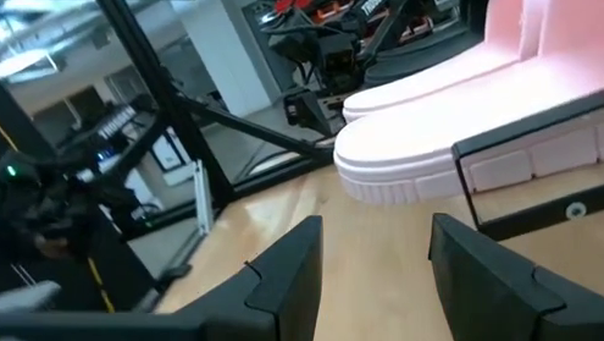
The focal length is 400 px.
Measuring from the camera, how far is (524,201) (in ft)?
0.518

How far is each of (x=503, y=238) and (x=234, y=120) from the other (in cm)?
67.7

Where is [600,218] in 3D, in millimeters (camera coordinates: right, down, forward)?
(271, 43, 334)

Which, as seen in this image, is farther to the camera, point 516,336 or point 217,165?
point 217,165

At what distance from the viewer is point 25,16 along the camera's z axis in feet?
13.520

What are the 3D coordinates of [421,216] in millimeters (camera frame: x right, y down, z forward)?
(149, 58, 481)

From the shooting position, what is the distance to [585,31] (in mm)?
183

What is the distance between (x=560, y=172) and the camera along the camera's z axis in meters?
0.156

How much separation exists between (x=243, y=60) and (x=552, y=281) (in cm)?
513.3

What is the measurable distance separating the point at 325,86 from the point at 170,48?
15.682 feet

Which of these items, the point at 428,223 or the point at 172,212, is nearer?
the point at 428,223

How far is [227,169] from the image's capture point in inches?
34.59

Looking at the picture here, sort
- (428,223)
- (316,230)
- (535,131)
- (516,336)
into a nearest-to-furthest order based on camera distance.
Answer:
(516,336) < (316,230) < (535,131) < (428,223)

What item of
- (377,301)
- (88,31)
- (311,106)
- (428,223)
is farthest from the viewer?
(88,31)

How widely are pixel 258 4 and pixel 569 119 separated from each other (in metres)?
5.085

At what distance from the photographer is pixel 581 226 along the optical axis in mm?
337

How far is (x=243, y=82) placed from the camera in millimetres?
5002

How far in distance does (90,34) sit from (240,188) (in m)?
4.334

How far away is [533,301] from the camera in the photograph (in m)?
0.058

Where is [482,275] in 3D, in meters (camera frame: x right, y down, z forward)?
(0.034, 0.020, 0.072)

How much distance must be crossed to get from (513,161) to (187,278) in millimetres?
557

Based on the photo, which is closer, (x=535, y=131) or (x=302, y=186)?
(x=535, y=131)

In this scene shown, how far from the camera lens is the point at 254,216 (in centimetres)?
72.7
